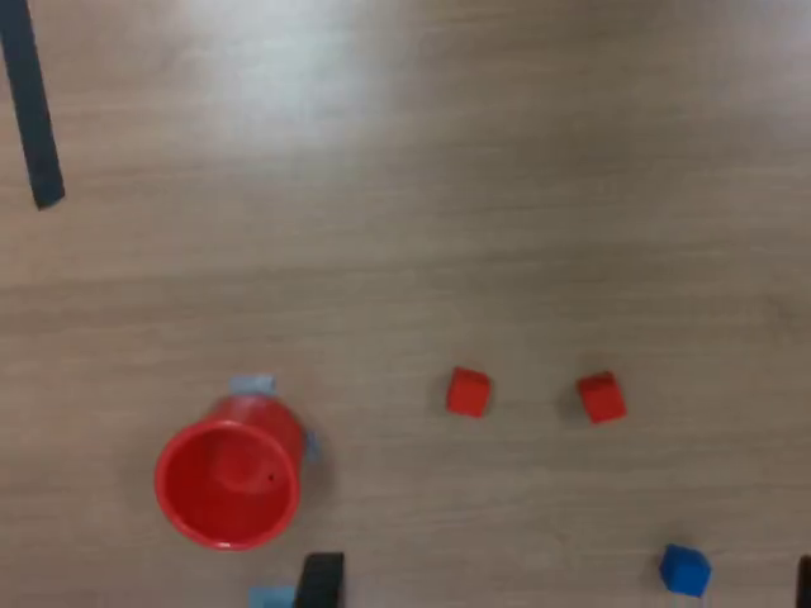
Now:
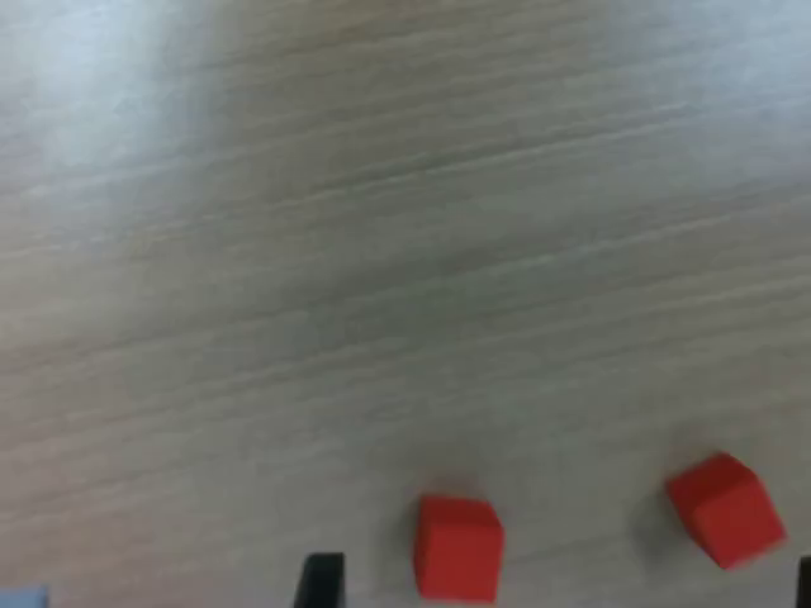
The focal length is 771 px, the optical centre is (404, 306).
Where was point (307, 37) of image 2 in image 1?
[435, 140]
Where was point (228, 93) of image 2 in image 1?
[393, 162]
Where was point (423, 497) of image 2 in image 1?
[456, 367]
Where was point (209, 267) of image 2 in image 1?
[371, 242]
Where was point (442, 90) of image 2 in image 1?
[496, 173]
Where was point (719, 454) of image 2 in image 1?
[606, 371]
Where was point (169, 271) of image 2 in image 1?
[353, 241]
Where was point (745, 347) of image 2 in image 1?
[630, 321]
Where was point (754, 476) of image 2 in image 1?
[615, 383]
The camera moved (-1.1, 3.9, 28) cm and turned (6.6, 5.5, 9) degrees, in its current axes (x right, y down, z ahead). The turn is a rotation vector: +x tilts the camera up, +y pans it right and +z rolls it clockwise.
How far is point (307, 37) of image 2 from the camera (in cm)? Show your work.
In image 1: (435, 140)
Lens distortion: small
With the camera's turn undone = (435, 140) rotated by (-6.6, -5.5, -9) degrees = (342, 234)
Disparity in y = 234 - 37 = 197 px
Pixels from centre = 234 - 306 = -72 px
Depth = (focal length * move down - pixels from centre * move ahead) / disparity = (771 * 3.9 - (-72) * 28) / 197 = (3006.9 - (-2016)) / 197 = 5022.9 / 197 = 25.5 cm
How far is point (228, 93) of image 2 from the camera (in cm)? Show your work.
In image 1: (393, 162)
Lens distortion: small
With the camera's turn undone = (393, 162) rotated by (-6.6, -5.5, -9) degrees = (304, 261)
Disparity in y = 261 - 93 = 168 px
Pixels from centre = 261 - 306 = -45 px
Depth = (focal length * move down - pixels from centre * move ahead) / disparity = (771 * 3.9 - (-45) * 28) / 168 = (3006.9 - (-1260)) / 168 = 4266.9 / 168 = 25.4 cm
